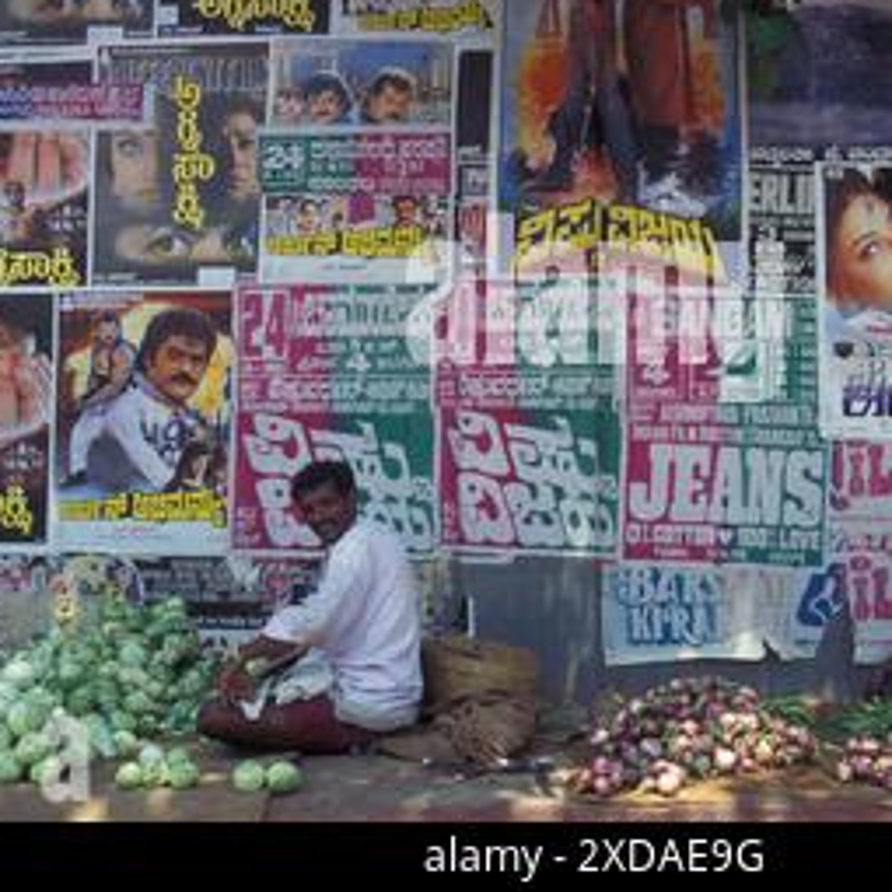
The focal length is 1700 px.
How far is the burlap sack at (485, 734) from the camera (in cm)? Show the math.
Edges: (433, 725), (537, 725)
Physical size ≈ 33.8 cm
Size in pixels = 537 - 433 = 104 px
Distance = focal length × physical size / size in pixels = 1700 × 33.8 / 104 = 552.5 cm
